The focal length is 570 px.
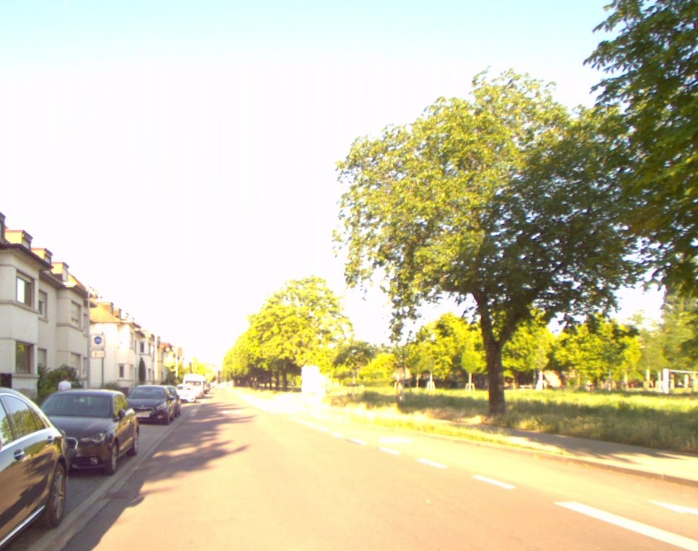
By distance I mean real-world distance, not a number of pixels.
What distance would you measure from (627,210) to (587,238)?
3760 mm

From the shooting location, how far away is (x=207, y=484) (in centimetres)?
865

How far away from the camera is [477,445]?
13.3m

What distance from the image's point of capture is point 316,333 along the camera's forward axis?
5811 cm

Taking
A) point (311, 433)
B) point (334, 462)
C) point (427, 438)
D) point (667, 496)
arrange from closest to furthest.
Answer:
point (667, 496)
point (334, 462)
point (427, 438)
point (311, 433)

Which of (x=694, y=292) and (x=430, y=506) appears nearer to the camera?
(x=430, y=506)

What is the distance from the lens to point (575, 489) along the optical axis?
8557 mm

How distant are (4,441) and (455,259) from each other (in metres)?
13.8

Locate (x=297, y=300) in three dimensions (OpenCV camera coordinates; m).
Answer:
(-5.65, 2.51, 59.65)

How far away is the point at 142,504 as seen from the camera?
23.6 ft

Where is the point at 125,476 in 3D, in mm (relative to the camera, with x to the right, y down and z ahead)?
(-3959, 3514, 9232)

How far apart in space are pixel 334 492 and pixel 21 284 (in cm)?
2217

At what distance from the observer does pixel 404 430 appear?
54.6 feet

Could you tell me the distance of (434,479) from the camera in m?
9.46

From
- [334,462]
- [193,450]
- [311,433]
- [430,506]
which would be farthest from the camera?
[311,433]

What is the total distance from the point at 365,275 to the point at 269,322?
39596 millimetres

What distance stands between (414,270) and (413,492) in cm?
1161

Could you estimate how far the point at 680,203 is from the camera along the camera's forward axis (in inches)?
451

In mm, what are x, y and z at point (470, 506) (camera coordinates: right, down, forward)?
(1502, 2916, 7293)

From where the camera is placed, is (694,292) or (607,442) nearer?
(694,292)

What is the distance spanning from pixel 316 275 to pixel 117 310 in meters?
20.4

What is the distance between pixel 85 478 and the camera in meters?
8.67
